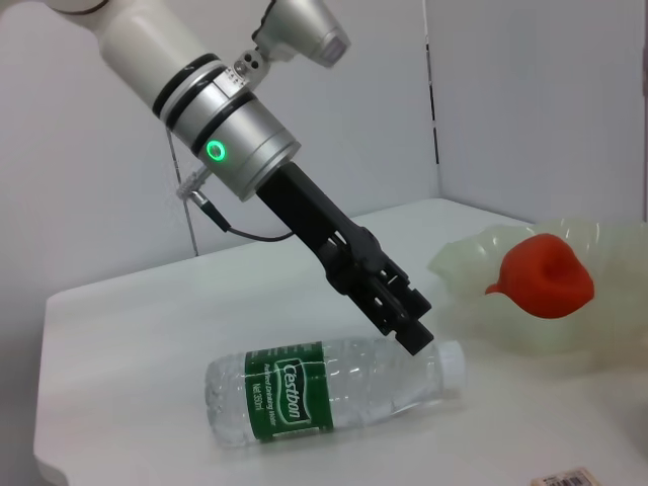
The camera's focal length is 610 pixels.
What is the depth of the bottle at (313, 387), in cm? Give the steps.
Physical size ≈ 17.5 cm
Edge pixels: (207, 404), (464, 365)
Size in pixels = √((464 − 207)² + (404 − 365)²) = 260 px
Distance from the camera = focal length × physical size ÷ size in pixels = 610 × 17.5 ÷ 260 = 41.1 cm
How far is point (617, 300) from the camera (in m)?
0.54
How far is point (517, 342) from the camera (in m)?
0.49
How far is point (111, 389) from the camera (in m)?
0.53
